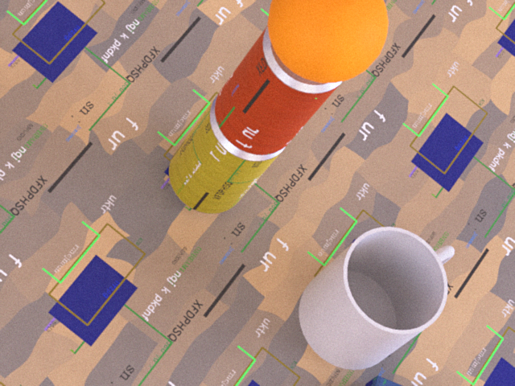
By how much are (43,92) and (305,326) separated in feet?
0.935

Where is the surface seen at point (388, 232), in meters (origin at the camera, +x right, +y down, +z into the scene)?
(0.102, 0.031, 1.357)

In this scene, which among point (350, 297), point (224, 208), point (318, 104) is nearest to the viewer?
point (318, 104)

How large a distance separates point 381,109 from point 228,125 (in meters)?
0.256

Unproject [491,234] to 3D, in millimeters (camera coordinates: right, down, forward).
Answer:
(203, 36, 1502)

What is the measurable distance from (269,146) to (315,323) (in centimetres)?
16.8

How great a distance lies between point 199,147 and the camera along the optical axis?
1345mm

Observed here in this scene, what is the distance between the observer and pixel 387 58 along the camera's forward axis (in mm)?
1534

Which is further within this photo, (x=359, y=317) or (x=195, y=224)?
(x=195, y=224)

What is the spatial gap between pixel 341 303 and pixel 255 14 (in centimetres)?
30.3

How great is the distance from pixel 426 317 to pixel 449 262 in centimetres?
12.1

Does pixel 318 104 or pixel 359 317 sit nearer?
pixel 318 104

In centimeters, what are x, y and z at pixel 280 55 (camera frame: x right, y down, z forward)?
(1.6, -9.3, 117.7)

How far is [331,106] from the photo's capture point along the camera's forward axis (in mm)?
1497

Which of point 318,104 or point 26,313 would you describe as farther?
point 26,313

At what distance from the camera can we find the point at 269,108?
1242 mm

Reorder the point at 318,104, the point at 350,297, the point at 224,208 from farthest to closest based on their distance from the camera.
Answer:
the point at 224,208, the point at 350,297, the point at 318,104

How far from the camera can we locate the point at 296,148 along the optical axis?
1.470m

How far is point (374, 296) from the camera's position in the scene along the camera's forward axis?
1438mm

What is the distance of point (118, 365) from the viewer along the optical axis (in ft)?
4.419

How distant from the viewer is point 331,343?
1379mm

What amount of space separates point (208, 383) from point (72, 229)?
0.163m

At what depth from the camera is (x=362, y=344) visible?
53.34 inches
